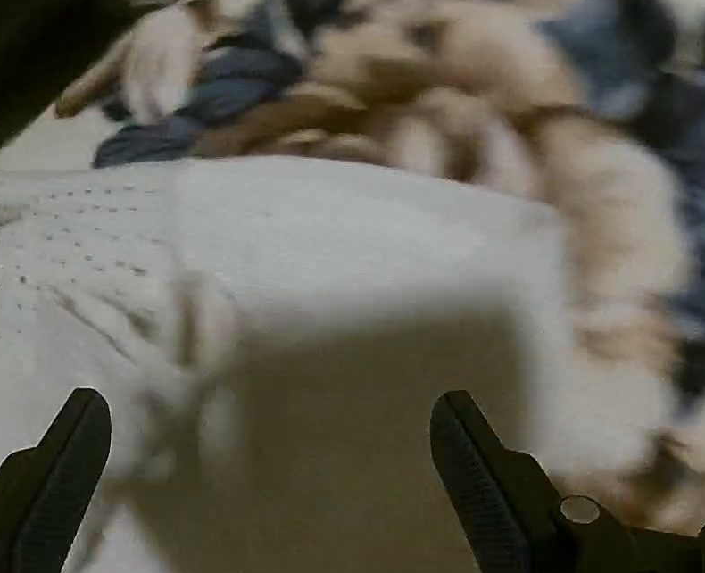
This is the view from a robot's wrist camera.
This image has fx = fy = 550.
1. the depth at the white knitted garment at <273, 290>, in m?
approx. 0.185 m
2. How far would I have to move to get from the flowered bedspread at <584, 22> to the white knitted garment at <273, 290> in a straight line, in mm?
approx. 149 mm
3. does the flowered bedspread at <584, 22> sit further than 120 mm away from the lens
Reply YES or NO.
YES
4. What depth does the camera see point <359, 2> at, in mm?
approx. 189 mm
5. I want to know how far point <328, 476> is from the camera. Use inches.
approx. 7.0 in
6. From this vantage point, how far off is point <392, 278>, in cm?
approx. 17.6 cm
